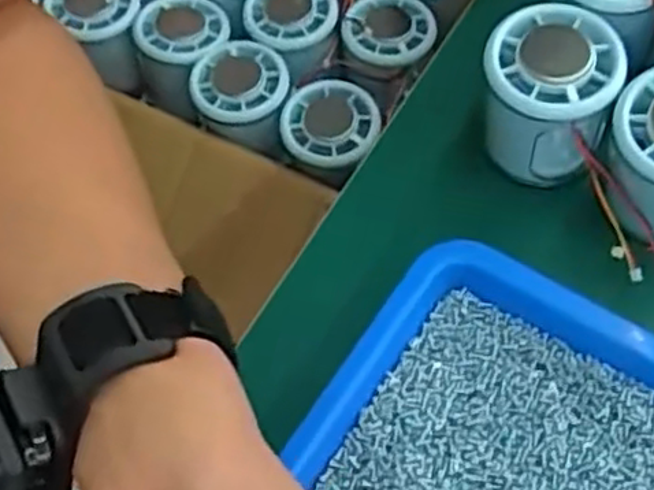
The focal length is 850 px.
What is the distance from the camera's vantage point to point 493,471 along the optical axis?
0.310 m

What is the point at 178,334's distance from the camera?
26.5 cm

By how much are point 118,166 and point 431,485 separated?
165 mm

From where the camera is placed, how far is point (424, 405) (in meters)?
0.326

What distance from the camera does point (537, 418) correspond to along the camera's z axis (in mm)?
319

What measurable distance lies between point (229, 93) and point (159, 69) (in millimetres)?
56

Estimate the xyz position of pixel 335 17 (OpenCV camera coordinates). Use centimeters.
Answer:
(0.7, -13.7, 52.7)

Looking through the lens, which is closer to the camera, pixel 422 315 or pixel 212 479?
pixel 212 479

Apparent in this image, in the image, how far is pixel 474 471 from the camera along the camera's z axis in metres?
0.311

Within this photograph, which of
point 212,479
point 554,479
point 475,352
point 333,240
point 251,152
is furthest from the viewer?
point 251,152

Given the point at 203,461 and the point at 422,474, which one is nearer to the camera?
the point at 203,461

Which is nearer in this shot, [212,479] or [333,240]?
[212,479]

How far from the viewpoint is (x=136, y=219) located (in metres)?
0.316

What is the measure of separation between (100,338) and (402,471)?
0.120 metres

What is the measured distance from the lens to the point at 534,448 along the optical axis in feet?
1.024

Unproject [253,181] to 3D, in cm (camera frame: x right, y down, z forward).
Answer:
(-4.2, -3.7, 51.0)

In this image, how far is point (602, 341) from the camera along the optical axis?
322mm

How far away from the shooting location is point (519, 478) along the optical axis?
1.007ft

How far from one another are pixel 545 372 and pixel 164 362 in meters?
0.152

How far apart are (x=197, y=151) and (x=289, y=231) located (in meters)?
0.073

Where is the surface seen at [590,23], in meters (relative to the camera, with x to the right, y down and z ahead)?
(0.109, -0.091, 0.347)

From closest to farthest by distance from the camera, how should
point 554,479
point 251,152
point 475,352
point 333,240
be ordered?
1. point 554,479
2. point 475,352
3. point 333,240
4. point 251,152

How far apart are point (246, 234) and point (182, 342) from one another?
0.819 feet
